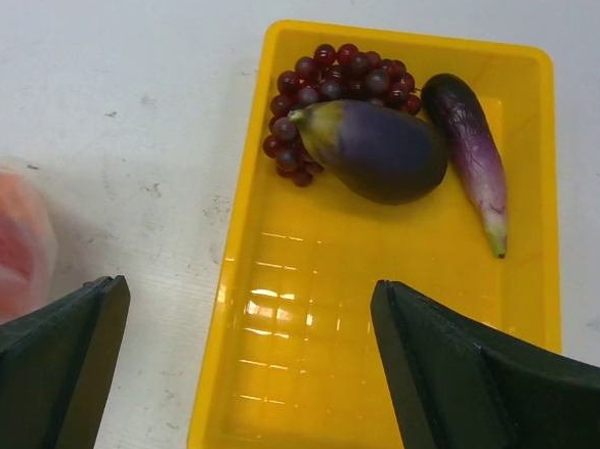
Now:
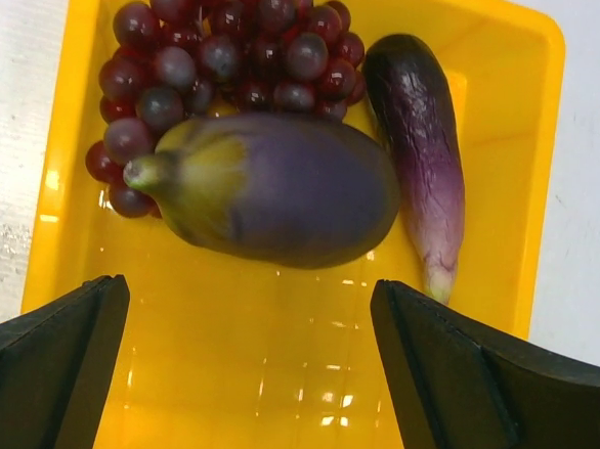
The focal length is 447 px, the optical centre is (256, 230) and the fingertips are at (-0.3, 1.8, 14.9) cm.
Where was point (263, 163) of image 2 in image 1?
[352, 121]
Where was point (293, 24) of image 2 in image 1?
[369, 70]
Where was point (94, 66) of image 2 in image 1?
[267, 104]
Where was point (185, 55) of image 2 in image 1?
[313, 91]
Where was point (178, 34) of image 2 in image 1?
[309, 83]
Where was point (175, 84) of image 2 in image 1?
[308, 104]
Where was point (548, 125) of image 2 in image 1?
[546, 110]
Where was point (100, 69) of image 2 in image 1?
[270, 102]
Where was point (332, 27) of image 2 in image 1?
[392, 68]
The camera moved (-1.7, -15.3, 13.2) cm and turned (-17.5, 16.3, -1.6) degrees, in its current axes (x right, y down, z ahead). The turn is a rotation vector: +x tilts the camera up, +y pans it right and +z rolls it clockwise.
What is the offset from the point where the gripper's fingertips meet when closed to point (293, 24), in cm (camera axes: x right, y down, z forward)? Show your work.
In image 1: (369, 70)
Lens distortion: small
Without the rotation = (369, 70) rotated by (17.5, -16.3, 1.6) degrees = (254, -98)
Shift in y = -98 - 24 = -122 px
Pixels from centre = -98 - 230 = -328 px
Depth = (focal length × move down - pixels from centre × move ahead) / shift = (447 × (-15.3) - (-328) × 13.2) / (-122) = (-6839.1 - (-4329.6)) / (-122) = -2509.5 / (-122) = 20.6 cm
Right of the camera = (x - centre x) × depth / focal length = (293 - 256) × 20.6 / 447 = 1.7 cm
Down from the camera = (y - centre y) × depth / focal length = (24 - 230) × 20.6 / 447 = -9.5 cm
Offset = (right, down, depth) - fingertips = (1.7, -9.5, 20.6) - (-0.3, 1.8, 14.9) = (2.0, -11.3, 5.7) cm
Between the fingers? no
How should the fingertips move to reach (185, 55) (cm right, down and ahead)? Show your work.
In image 1: (313, 91)
Lens distortion: small
Without the rotation = (313, 91) rotated by (17.5, -16.3, 1.6) degrees = (189, -82)
Shift in y = -82 - 55 = -137 px
Pixels from centre = -82 - 230 = -312 px
Depth = (focal length × move down - pixels from centre × move ahead) / shift = (447 × (-15.3) - (-312) × 13.2) / (-137) = (-6839.1 - (-4118.4)) / (-137) = -2720.7 / (-137) = 19.9 cm
Right of the camera = (x - centre x) × depth / focal length = (185 - 256) × 19.9 / 447 = -3.2 cm
Down from the camera = (y - centre y) × depth / focal length = (55 - 230) × 19.9 / 447 = -7.8 cm
Offset = (right, down, depth) - fingertips = (-3.2, -7.8, 19.9) - (-0.3, 1.8, 14.9) = (-2.9, -9.6, 5.0) cm
Between the fingers? no
